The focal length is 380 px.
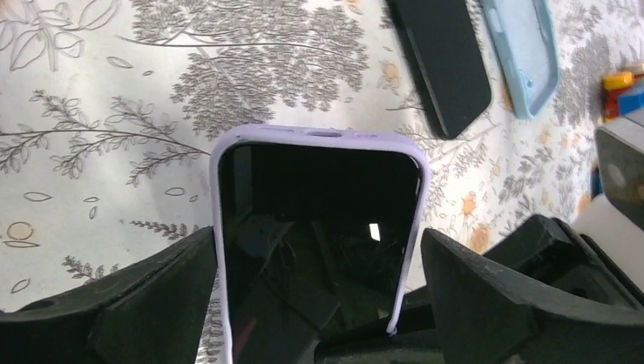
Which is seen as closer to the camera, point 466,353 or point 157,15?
point 466,353

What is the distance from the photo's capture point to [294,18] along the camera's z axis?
0.20 m

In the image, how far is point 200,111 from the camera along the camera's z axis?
0.18 m

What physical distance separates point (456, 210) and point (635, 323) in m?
0.26

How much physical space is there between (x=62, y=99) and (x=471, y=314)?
0.537 feet

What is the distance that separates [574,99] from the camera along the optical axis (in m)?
0.41

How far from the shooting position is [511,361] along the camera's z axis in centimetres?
7.2

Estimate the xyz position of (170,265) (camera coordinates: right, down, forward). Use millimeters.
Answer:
(-41, 22, 101)

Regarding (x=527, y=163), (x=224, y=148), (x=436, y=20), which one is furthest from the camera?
(x=527, y=163)

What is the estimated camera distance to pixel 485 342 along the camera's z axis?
8.4 centimetres

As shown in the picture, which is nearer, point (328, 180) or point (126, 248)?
point (328, 180)

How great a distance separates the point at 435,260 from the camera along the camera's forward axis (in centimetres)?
12.4

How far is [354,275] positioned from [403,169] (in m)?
0.05

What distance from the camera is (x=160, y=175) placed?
17.0 centimetres

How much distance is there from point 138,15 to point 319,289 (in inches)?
5.47

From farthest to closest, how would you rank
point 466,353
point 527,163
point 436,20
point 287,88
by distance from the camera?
point 527,163 > point 436,20 > point 287,88 > point 466,353

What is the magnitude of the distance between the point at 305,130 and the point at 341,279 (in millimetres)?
63

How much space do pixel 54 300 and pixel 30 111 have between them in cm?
9.7

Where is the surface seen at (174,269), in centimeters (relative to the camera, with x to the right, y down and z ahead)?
(-3.9, 2.3, 9.9)

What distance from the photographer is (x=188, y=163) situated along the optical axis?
177 mm

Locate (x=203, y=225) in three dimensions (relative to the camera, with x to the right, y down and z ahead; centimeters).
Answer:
(-5.8, 2.2, 18.3)

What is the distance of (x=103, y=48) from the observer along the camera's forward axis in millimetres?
154

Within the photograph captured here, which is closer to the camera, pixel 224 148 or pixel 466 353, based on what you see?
pixel 466 353
